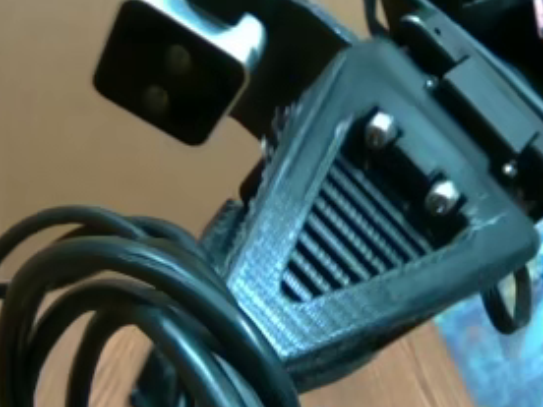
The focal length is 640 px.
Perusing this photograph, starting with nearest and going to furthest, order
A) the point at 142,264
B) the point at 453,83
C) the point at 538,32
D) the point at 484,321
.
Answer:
the point at 142,264, the point at 453,83, the point at 538,32, the point at 484,321

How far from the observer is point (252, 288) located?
0.385 feet

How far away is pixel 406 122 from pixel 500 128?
0.024m

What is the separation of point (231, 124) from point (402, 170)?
2.176 feet

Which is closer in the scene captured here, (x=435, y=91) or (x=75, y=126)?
(x=435, y=91)

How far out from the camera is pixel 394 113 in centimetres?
14.6

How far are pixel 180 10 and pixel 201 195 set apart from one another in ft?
2.137

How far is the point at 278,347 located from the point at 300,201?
1.25 inches

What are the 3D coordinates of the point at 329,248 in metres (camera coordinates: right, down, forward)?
(0.012, 0.009, 0.131)

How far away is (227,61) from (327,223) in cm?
7.0

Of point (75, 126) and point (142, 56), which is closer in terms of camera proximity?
point (142, 56)

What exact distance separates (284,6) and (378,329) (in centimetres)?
10.2

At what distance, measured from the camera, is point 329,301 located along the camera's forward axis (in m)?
0.123

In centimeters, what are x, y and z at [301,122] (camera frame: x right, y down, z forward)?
(0.7, -1.7, 14.1)

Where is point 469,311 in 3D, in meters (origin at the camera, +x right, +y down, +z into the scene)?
(0.291, 0.160, 0.925)

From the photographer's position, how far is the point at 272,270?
0.397 feet

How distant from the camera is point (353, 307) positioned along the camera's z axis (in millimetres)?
124

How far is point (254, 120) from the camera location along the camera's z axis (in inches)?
8.08

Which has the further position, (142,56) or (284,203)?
(142,56)

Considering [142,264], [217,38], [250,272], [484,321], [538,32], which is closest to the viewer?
[142,264]

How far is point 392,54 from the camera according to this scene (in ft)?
0.504

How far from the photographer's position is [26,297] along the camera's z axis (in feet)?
0.351

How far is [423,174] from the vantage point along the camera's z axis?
142mm
